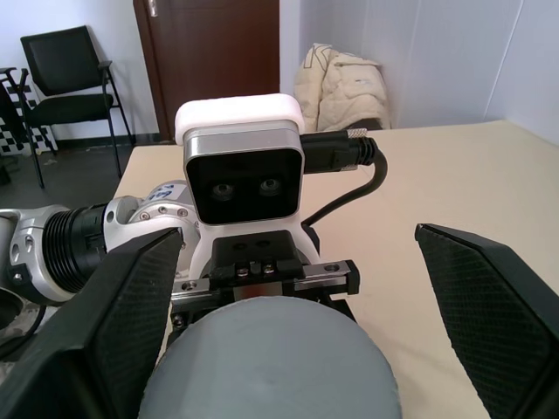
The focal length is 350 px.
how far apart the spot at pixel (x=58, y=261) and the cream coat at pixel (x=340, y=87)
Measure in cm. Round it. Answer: 110
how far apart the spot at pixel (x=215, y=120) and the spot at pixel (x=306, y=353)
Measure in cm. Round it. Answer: 8
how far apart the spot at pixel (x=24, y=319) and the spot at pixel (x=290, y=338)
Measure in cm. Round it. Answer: 26
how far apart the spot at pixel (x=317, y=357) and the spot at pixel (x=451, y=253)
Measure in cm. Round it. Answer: 4
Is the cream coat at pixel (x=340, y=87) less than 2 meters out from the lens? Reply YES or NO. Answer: YES
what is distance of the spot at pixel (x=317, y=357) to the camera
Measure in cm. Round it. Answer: 7
